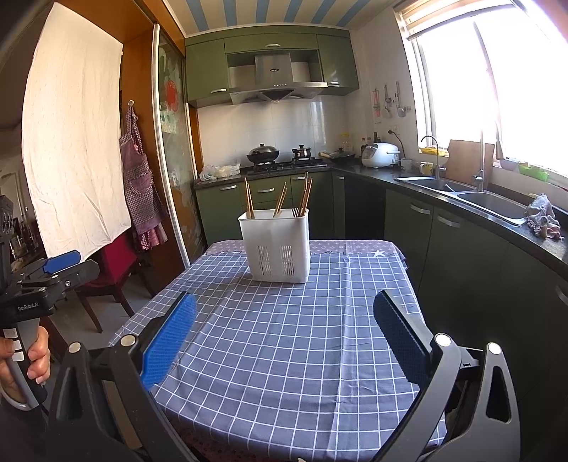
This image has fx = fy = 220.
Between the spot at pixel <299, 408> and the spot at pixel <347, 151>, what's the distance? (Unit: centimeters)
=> 226.9
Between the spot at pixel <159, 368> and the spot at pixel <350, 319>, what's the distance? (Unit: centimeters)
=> 35.5
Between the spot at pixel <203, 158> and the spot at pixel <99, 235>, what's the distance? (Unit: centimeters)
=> 160.7
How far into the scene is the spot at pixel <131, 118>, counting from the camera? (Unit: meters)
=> 1.065
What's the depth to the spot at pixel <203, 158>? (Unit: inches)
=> 87.8
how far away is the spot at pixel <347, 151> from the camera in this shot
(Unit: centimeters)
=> 209.8
